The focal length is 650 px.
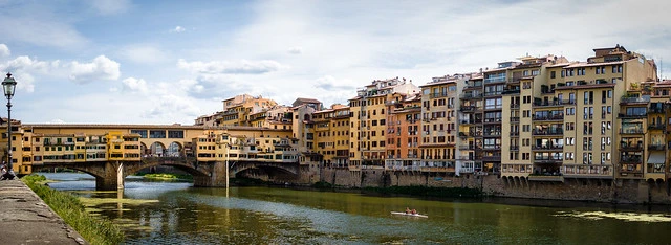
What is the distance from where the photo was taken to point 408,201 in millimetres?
66312

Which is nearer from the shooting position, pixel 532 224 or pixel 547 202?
pixel 532 224

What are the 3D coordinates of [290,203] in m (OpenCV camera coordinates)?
(-4.31, 7.87, 63.34)

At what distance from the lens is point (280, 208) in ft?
189

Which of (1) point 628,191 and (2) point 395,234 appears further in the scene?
(1) point 628,191

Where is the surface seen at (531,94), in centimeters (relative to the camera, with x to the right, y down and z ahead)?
(2062, -293, 6900)

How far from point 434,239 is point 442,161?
3970 cm

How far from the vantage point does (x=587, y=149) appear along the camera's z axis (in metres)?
64.4

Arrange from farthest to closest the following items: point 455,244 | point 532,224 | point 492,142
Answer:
point 492,142 > point 532,224 > point 455,244

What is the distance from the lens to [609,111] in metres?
62.9

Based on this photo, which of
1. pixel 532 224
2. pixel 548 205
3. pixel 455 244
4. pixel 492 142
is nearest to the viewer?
pixel 455 244

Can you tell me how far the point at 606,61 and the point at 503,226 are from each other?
3032 cm

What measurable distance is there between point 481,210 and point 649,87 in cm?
2326

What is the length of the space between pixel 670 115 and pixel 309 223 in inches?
1408

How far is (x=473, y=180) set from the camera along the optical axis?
7431 centimetres

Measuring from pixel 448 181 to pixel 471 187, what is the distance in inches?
137

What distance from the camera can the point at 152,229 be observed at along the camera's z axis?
4188 cm

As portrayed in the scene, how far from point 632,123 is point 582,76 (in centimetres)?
741

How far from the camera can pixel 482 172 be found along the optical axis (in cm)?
7344

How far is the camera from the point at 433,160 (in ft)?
261

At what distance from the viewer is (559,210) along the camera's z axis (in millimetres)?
55281

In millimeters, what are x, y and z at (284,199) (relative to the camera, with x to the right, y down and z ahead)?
(-5348, 8105, 68812)

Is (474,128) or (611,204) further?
(474,128)
